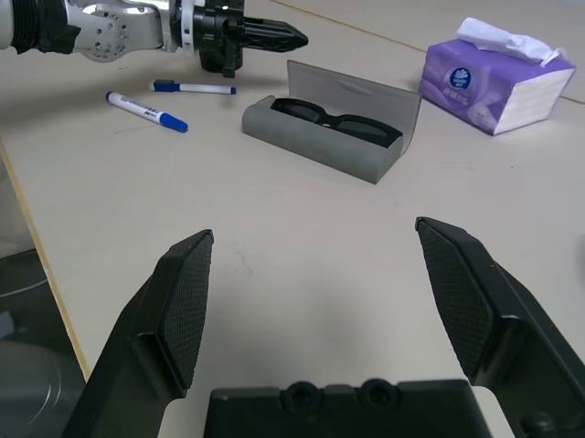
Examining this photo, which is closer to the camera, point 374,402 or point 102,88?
point 374,402

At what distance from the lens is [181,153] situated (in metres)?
0.35

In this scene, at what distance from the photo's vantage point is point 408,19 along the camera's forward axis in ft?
2.39

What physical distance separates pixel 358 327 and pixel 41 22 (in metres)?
0.37

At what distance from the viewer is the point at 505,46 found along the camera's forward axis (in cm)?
38.4

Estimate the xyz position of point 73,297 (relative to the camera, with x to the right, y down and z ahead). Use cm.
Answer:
(-13.7, 5.0, 22.6)

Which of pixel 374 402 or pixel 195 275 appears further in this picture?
pixel 195 275

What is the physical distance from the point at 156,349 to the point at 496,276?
83mm

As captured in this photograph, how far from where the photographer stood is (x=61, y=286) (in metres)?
0.23

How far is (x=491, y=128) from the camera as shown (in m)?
0.38

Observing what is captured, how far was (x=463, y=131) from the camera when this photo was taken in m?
0.39

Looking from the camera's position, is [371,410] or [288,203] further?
[288,203]

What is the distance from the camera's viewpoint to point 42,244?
26.0 cm

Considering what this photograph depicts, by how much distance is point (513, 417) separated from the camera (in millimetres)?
80

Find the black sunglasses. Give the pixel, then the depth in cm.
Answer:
[343, 125], 34.9 cm

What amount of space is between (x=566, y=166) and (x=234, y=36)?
0.36 metres

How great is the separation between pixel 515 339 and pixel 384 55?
581mm

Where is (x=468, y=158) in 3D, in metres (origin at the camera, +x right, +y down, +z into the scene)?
(0.179, -0.061, 0.355)
